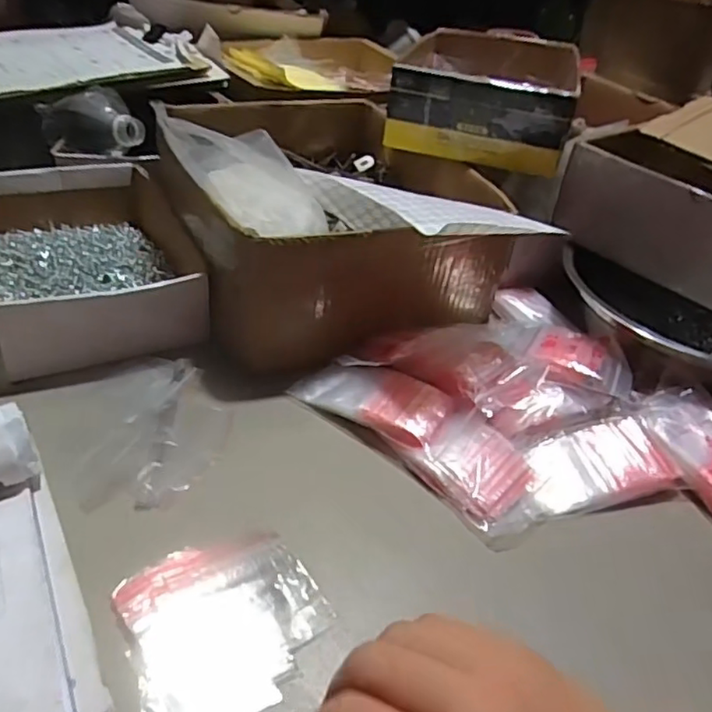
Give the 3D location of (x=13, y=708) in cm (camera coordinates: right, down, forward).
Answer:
(-15.6, 16.1, 27.9)

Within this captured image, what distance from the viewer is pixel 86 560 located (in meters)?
0.344

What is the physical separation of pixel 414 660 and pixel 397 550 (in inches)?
6.04

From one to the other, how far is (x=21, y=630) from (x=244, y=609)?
0.110m

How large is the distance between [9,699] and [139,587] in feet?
0.239

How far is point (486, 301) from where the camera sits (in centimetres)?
57.2

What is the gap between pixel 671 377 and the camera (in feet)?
1.625

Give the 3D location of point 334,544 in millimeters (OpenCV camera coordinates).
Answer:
(-13, 114, 370)

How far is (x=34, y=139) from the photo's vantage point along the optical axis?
664 millimetres

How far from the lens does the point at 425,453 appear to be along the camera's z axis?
0.420m

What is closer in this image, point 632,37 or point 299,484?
point 299,484

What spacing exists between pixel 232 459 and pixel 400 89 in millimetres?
401

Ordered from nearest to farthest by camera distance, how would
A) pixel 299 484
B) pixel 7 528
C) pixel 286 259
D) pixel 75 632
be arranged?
pixel 75 632 → pixel 7 528 → pixel 299 484 → pixel 286 259

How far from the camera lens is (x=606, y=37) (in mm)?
1207

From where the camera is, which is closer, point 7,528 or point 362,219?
point 7,528

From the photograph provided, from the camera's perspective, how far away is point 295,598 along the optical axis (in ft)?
1.116

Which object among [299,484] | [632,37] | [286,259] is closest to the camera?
[299,484]

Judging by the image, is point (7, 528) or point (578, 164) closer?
point (7, 528)

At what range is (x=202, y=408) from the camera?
17.92 inches

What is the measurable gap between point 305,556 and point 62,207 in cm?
47.9

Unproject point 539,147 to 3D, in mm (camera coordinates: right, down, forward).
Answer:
(176, -200, 585)

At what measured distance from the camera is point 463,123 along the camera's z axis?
59.3cm

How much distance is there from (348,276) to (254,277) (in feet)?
0.251
